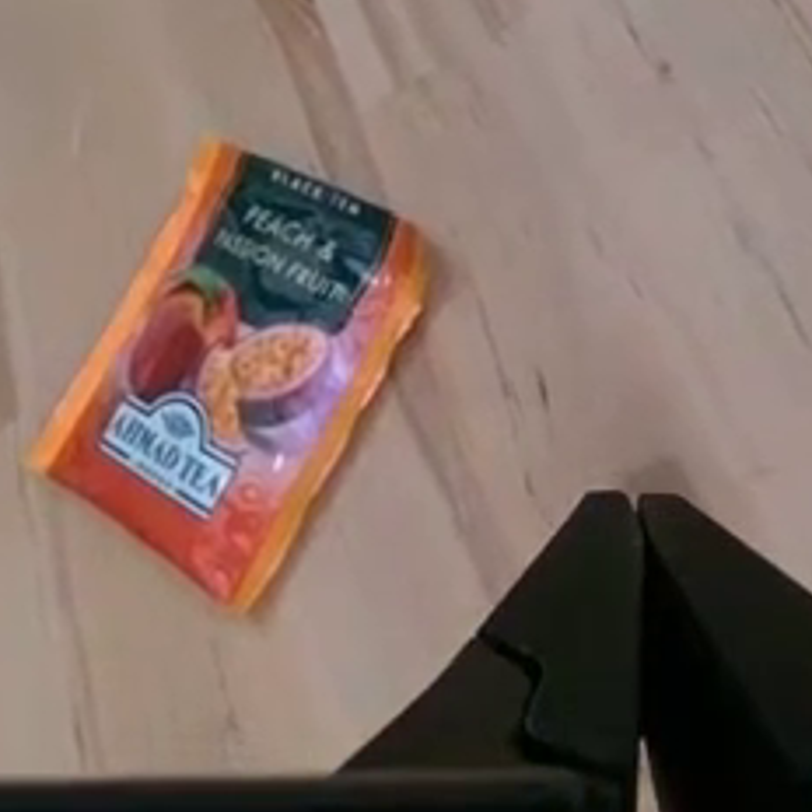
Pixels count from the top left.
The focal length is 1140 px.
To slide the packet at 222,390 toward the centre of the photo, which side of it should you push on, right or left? Left.
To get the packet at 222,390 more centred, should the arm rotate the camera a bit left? Yes.
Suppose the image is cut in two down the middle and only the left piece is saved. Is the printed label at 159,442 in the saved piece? Yes.
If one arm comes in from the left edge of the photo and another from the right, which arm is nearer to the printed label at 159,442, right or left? Left.
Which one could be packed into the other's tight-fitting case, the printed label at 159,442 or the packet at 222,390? The printed label.
